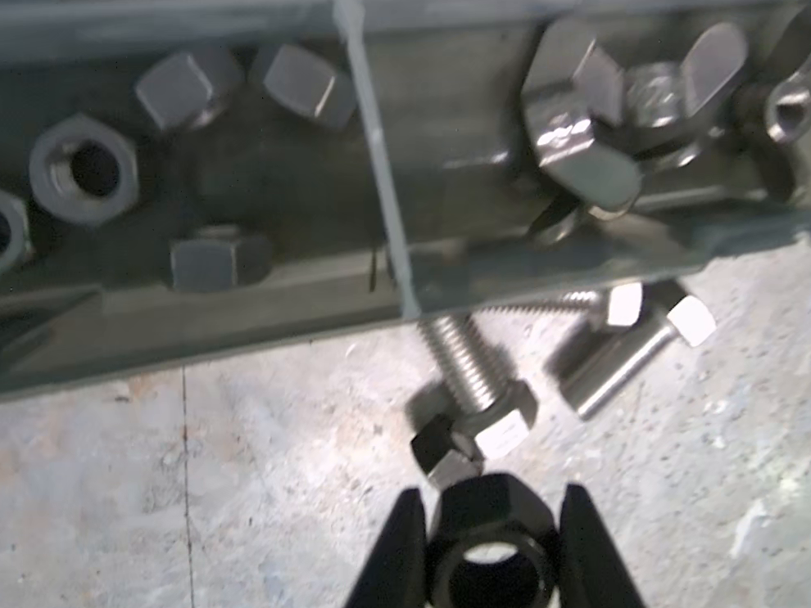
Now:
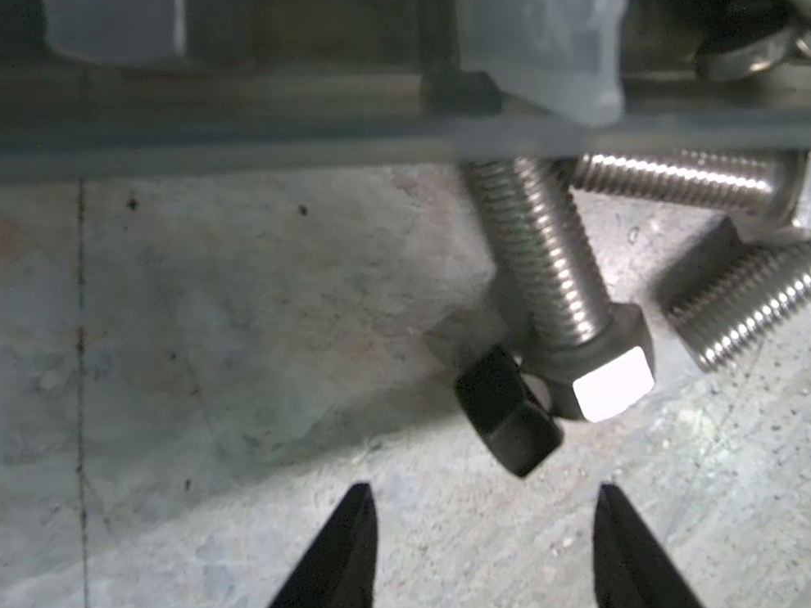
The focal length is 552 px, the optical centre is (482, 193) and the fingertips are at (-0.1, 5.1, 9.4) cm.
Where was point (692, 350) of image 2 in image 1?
[572, 407]
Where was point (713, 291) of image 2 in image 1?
[585, 365]
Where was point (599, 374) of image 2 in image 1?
[491, 429]
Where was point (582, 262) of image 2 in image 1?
[477, 358]
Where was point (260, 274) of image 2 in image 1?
[287, 383]
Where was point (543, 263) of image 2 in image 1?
[454, 361]
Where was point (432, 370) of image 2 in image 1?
[398, 435]
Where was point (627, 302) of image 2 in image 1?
[522, 378]
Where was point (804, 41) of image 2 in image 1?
[594, 211]
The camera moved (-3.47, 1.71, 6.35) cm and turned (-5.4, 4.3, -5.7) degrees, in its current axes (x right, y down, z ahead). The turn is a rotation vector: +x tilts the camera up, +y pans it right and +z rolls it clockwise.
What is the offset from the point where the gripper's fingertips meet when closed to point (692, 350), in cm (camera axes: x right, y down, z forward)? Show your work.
In image 1: (572, 407)
Lens distortion: small
Without the rotation = (572, 407) rotated by (5.4, -4.3, 5.7) degrees = (510, 353)
Parallax in x = 510 − 692 = -182 px
Pixels from centre = 510 − 482 = 28 px
Depth = (focal length × move right − pixels from centre × move ahead) / parallax = (552 × (-3.47) − 28 × 6.35) / (-182) = (-1915.44 − 177.8) / (-182) = -2093.24 / (-182) = 11.5 cm
Right of the camera ≈ 4.4 cm
Down from the camera ≈ 3.1 cm
Offset = (right, down, depth) − fingertips = (4.4, 3.1, 11.5) − (-0.1, 5.1, 9.4) = (4.5, -2.0, 2.1) cm
Is that point where the fingertips would close? no
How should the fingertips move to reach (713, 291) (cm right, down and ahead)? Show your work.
In image 1: (585, 365)
Lens distortion: small
Without the rotation = (585, 365) rotated by (5.4, -4.3, 5.7) degrees = (526, 315)
Parallax in x = 526 − 713 = -187 px
Pixels from centre = 526 − 482 = 44 px
Depth = (focal length × move right − pixels from centre × move ahead) / parallax = (552 × (-3.47) − 44 × 6.35) / (-187) = (-1915.44 − 279.4) / (-187) = -2194.84 / (-187) = 11.7 cm
Right of the camera = (x − centre x) × depth / focal length = (713 − 482) × 11.7 / 552 = 4.9 cm
Down from the camera = (y − centre y) × depth / focal length = (291 − 193) × 11.7 / 552 = 2.1 cm
Offset = (right, down, depth) − fingertips = (4.9, 2.1, 11.7) − (-0.1, 5.1, 9.4) = (5.0, -3.0, 2.3) cm
Is that point where the fingertips would close? no
